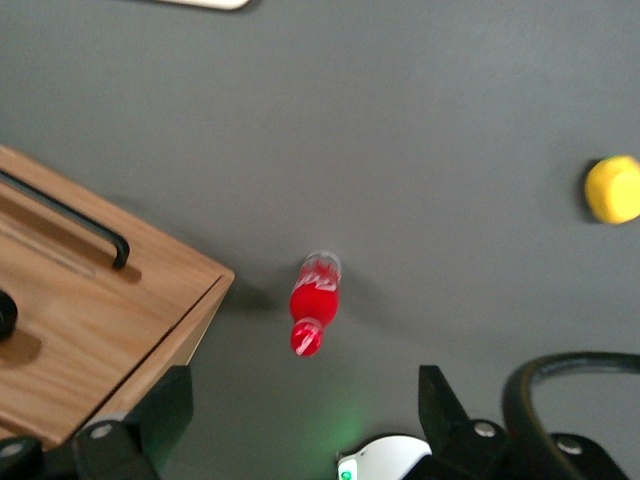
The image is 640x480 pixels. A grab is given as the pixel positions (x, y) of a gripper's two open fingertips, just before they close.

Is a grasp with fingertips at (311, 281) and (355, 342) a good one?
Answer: No

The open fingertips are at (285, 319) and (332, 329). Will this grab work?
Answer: Yes

